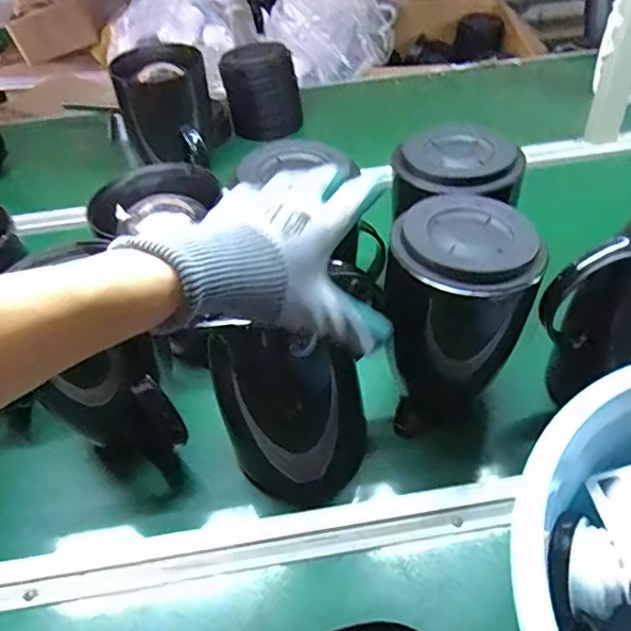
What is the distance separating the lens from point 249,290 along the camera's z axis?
0.325m

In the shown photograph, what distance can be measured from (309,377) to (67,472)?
0.266m

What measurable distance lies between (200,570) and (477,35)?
5.644ft

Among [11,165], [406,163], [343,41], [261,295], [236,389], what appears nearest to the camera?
[261,295]

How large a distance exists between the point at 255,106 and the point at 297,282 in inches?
27.94

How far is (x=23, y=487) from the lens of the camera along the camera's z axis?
1.886 ft

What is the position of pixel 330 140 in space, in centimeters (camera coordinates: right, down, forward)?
(3.1, -35.3, 119.7)

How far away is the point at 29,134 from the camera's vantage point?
1.043 m

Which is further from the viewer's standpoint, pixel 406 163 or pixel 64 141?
pixel 64 141

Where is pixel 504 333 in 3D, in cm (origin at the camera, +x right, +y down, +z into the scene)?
(16.1, 1.5, 50.8)

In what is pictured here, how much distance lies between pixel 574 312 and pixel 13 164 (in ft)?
3.165

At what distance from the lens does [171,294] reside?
0.299 m

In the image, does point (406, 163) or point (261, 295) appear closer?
point (261, 295)

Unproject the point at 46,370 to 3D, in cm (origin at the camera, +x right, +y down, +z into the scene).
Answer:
(-12.9, 2.6, 28.4)

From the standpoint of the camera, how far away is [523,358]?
1.948ft

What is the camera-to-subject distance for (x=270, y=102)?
980mm

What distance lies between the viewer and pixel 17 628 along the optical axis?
0.475 metres

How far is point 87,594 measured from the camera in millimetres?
493

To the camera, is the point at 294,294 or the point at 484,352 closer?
the point at 294,294

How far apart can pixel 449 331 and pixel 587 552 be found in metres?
0.192

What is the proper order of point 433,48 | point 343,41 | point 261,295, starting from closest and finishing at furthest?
point 261,295 < point 343,41 < point 433,48

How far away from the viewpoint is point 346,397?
1.790 ft

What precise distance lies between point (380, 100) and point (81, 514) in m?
0.939
